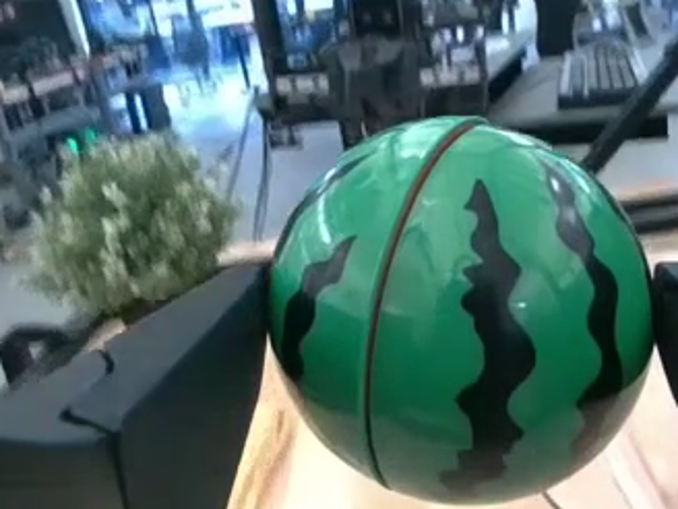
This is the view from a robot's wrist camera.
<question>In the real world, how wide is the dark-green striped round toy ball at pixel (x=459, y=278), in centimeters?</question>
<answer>About 5.7 centimeters.</answer>
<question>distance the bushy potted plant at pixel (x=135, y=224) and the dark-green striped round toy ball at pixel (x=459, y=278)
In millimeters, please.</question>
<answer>About 522 millimeters.</answer>
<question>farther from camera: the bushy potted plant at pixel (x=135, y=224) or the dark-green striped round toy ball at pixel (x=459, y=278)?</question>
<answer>The bushy potted plant.</answer>
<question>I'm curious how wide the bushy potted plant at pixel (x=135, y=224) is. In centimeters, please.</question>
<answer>About 14.2 centimeters.</answer>
